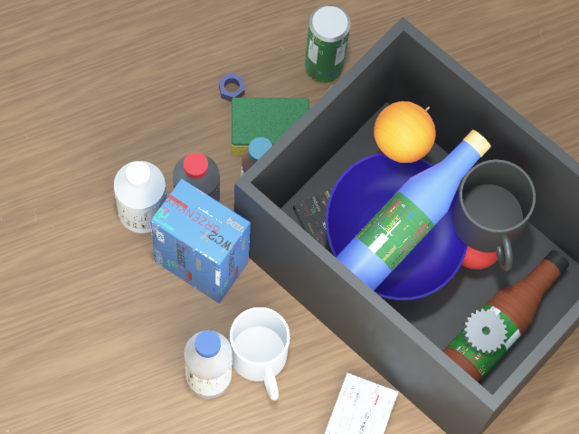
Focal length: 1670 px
what is distance of the bottle at column 208, row 363 to the camera

around 1.97 m

Guess how far the mug at column 494, row 208 is from the lens.

around 2.07 m

In this picture, how far from the camera is the can at column 327, row 43?

around 2.13 m

Where along the depth axis is the surface at column 525, row 422, counting from the camera?

around 2.10 m

What's the length of the vector from the box at column 200, row 240 to the bottle at column 208, row 363?

around 0.15 m

